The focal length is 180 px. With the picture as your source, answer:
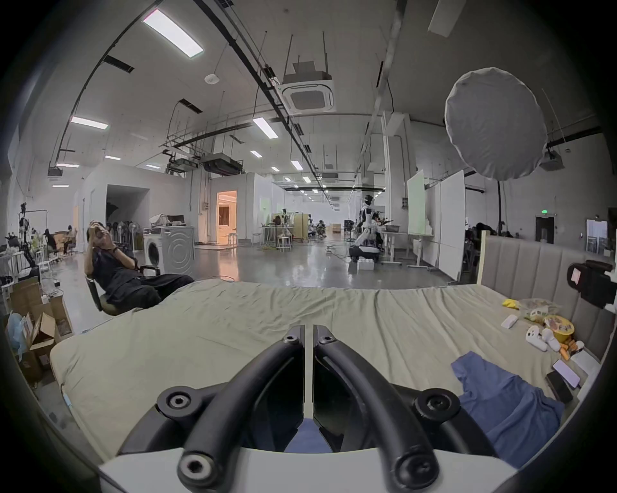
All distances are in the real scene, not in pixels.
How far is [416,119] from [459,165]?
9.405 feet

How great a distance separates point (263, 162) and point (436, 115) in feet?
23.997

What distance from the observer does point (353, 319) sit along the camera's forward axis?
27.09 inches

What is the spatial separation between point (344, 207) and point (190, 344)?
23.957 ft

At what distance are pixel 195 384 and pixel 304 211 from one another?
7.579 metres

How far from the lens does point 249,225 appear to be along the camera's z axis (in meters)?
6.936

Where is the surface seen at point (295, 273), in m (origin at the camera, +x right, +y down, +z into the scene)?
(-0.258, 0.494, 3.449)

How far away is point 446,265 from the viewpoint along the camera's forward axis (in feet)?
8.794

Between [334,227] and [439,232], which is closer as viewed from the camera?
[439,232]

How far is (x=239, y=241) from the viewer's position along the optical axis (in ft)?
23.175

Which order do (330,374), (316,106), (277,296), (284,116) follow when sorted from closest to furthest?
(330,374) < (277,296) < (316,106) < (284,116)

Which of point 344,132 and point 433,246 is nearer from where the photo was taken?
point 433,246

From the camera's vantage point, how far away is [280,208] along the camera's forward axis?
7.797 meters

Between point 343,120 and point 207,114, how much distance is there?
4.738 meters

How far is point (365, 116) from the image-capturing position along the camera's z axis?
5.151 meters

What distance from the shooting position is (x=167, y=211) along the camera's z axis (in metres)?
5.513

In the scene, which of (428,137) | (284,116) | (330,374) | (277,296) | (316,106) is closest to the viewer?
(330,374)

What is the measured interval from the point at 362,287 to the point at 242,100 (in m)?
5.680

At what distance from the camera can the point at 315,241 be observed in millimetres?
7137

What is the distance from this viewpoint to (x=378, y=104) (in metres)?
3.699

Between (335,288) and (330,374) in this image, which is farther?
(335,288)

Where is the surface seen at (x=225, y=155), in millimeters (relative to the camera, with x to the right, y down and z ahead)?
(-3097, -3408, 5792)

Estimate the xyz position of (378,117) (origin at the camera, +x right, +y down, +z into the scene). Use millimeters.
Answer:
(2501, -4648, 5176)
